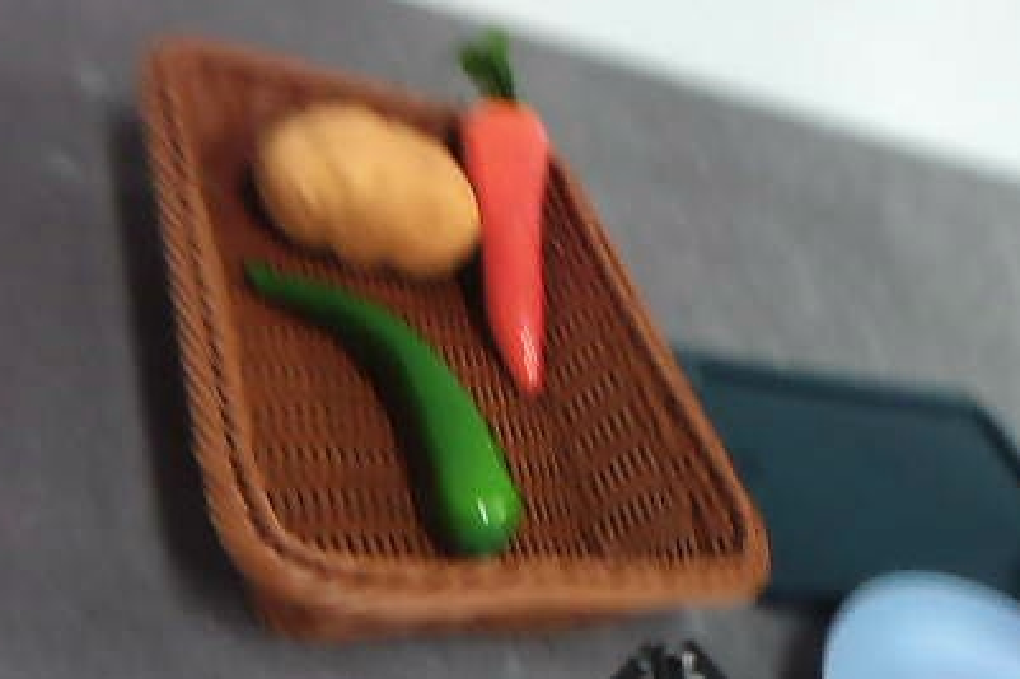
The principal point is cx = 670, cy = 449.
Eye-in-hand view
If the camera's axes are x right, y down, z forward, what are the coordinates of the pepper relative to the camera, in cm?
-9.9, -1.9, 43.0
